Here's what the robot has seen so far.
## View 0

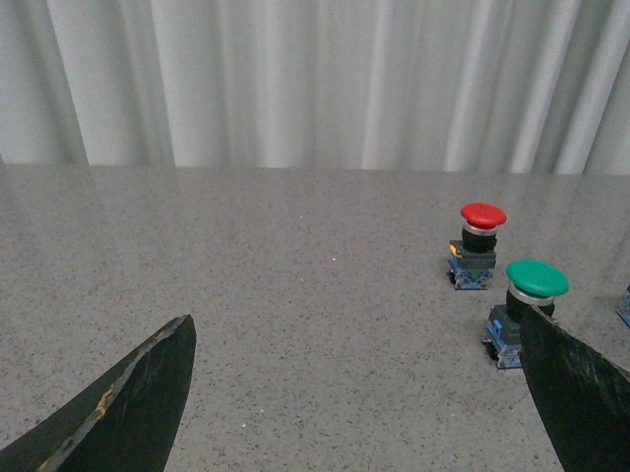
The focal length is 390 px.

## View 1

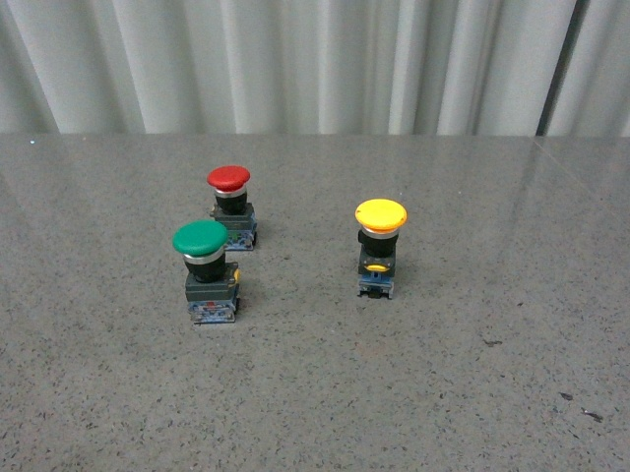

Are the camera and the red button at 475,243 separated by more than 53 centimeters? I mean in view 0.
no
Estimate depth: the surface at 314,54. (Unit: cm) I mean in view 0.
That's 60.6 centimeters.
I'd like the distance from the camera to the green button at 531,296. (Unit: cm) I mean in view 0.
Somewhere near 26.0 centimeters.
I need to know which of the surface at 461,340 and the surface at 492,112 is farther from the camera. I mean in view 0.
The surface at 492,112 is further away.
